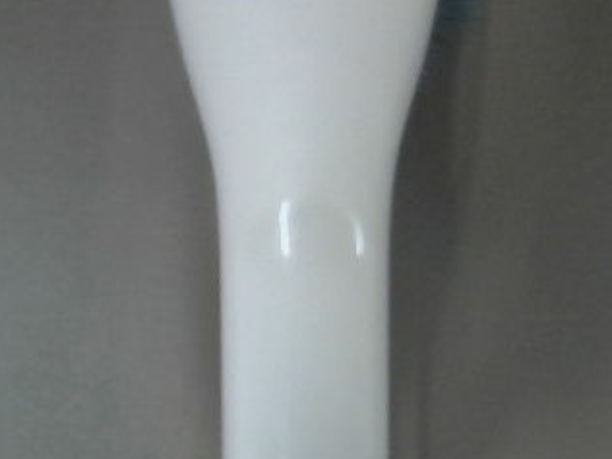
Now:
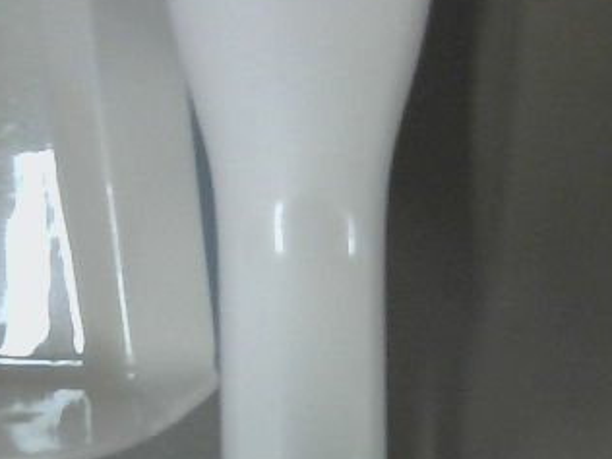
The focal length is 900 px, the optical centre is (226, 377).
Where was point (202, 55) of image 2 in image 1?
moved
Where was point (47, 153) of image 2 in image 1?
out of view
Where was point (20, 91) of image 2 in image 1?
out of view
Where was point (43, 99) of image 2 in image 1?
out of view
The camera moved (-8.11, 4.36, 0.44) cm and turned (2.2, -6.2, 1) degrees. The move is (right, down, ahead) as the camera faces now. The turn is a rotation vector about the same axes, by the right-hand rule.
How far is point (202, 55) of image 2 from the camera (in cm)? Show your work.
Same point in image 1: it moved, so can't triangulate
Depth ≈ 12.7 cm
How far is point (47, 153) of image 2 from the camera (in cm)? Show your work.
Same point in image 1: out of view, so can't triangulate
Depth ≈ 17.5 cm
